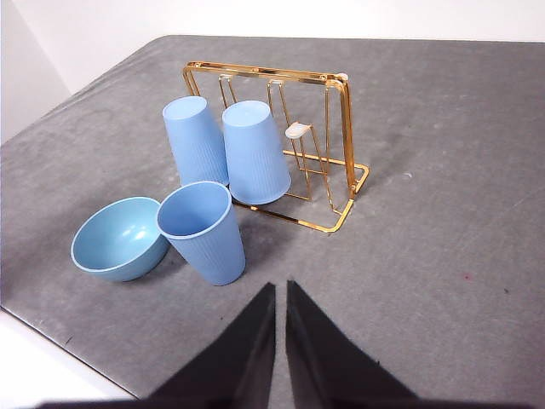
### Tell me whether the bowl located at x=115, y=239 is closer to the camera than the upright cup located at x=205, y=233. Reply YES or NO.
NO

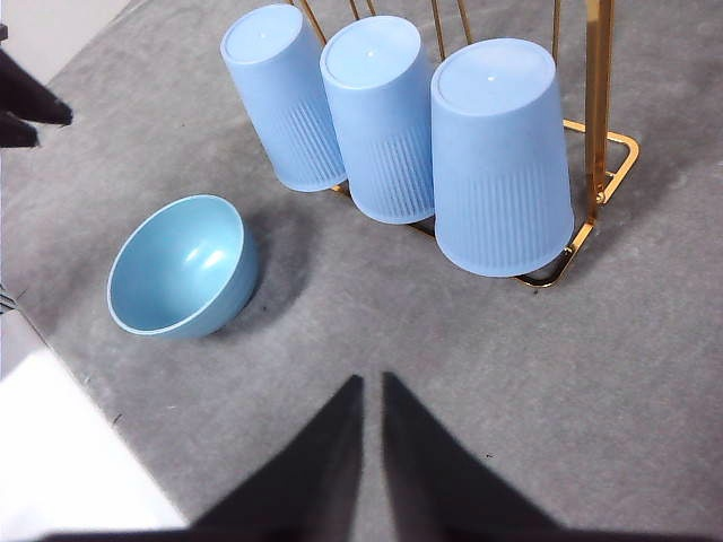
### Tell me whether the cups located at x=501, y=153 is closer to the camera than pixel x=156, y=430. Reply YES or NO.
YES

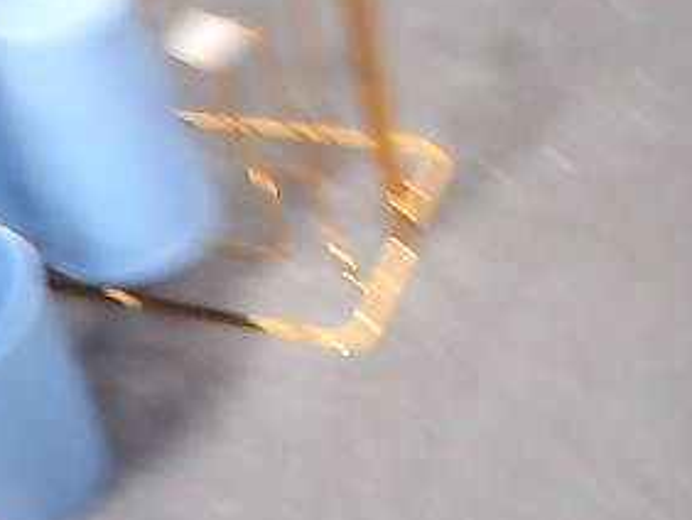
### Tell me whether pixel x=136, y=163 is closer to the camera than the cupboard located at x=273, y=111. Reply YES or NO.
YES

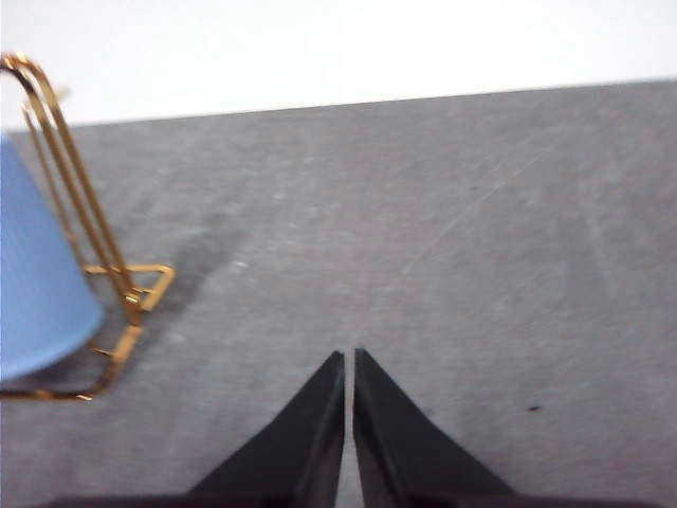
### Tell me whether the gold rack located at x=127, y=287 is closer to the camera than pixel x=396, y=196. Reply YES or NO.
YES

